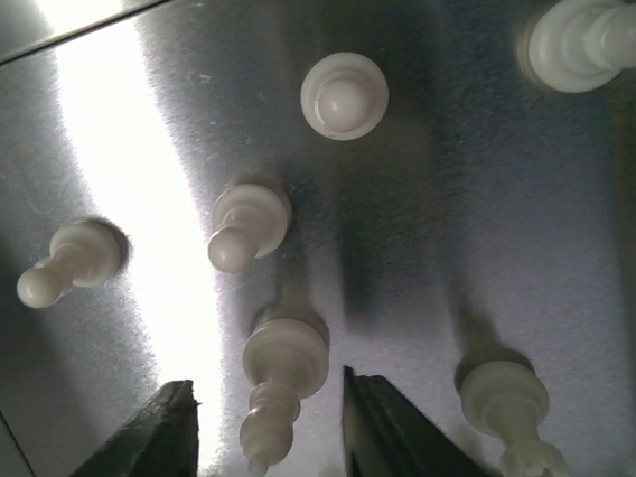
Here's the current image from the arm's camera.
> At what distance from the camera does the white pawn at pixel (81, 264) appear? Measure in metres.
about 0.104 metres
